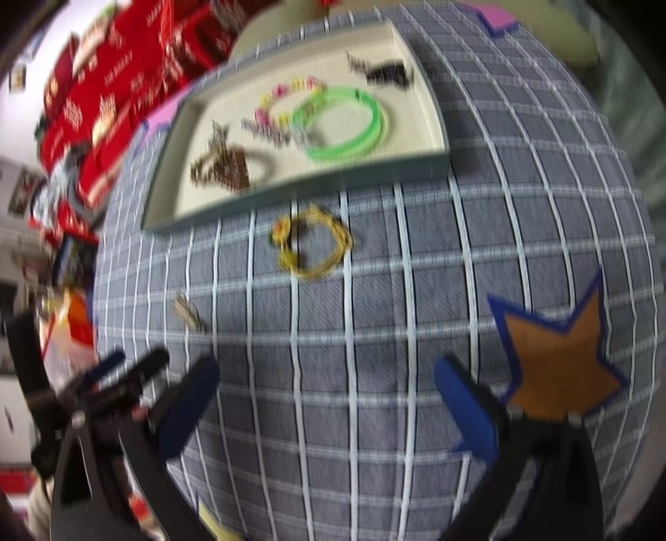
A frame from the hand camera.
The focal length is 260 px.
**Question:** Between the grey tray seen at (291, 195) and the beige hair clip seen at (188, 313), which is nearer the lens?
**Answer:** the grey tray

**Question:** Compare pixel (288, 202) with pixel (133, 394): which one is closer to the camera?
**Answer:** pixel (133, 394)

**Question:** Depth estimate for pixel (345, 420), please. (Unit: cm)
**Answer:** 15.3 cm

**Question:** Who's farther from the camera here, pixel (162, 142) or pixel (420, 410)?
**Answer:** pixel (162, 142)

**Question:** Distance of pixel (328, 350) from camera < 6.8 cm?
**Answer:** no

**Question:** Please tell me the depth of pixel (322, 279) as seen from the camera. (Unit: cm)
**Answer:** 17.2 cm

